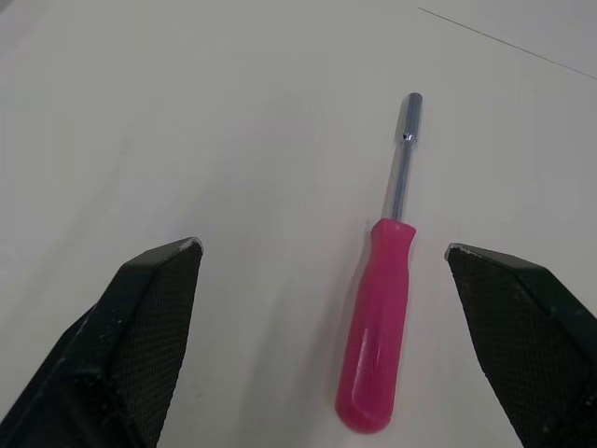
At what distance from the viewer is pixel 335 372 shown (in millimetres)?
149

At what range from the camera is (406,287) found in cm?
15.3

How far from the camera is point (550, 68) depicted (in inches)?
9.56

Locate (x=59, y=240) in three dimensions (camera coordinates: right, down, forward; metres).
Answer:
(-0.099, 0.005, 0.150)

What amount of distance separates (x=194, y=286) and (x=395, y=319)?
0.09 meters

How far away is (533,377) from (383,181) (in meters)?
0.13

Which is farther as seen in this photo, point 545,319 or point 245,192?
point 245,192

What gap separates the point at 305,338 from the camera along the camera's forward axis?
15.2 centimetres

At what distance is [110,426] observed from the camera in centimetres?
5.8

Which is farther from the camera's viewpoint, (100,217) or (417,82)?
(417,82)

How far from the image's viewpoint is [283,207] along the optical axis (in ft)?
0.56

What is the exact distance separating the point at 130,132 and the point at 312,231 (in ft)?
0.32

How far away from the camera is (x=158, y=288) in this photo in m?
0.07

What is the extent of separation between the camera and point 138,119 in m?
0.17

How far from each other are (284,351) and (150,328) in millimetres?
91

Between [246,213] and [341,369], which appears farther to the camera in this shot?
[246,213]

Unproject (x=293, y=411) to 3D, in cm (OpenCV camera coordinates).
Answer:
(-0.2, 7.1, 14.1)

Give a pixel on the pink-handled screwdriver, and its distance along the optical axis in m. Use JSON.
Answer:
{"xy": [378, 316], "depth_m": 0.143}
